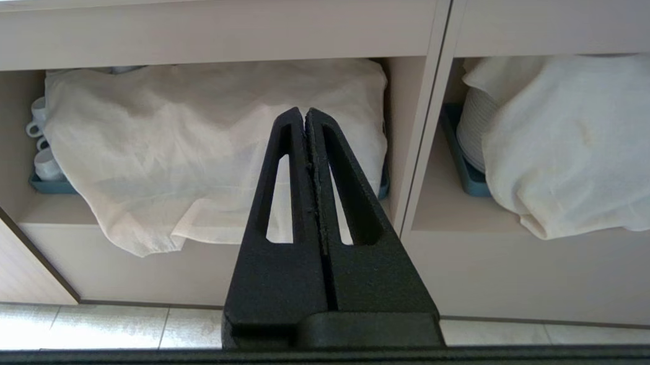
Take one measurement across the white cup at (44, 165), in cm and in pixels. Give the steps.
True size ~ 7.3 cm
Opposite edges: (38, 152), (53, 180)
Apparent size = sqrt((53 - 38)**2 + (180 - 152)**2) = 32 px
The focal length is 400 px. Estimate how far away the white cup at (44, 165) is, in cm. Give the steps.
Distance from the camera = focal length * true size / apparent size = 400 * 7.3 / 32 = 91.2 cm
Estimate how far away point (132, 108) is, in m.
0.823
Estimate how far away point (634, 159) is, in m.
0.688
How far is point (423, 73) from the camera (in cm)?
53.6
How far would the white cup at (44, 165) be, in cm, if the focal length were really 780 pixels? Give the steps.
Distance from the camera = focal length * true size / apparent size = 780 * 7.3 / 32 = 177.9 cm
